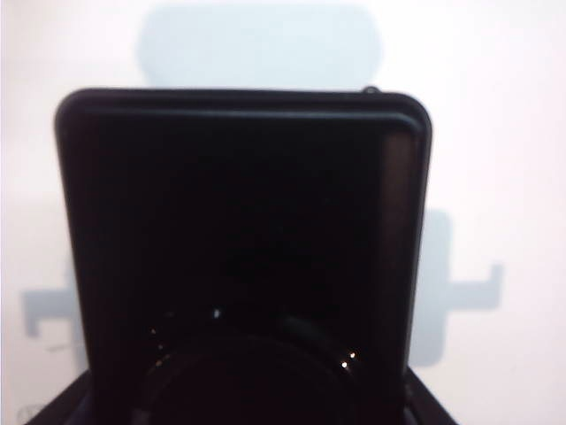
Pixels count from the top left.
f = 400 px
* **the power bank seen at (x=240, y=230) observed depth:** 0.075 meters.
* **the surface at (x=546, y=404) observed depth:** 0.172 meters.
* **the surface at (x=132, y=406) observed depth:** 0.084 meters.
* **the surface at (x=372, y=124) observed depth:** 0.071 meters.
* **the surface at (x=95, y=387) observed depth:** 0.086 meters.
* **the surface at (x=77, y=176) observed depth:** 0.074 meters.
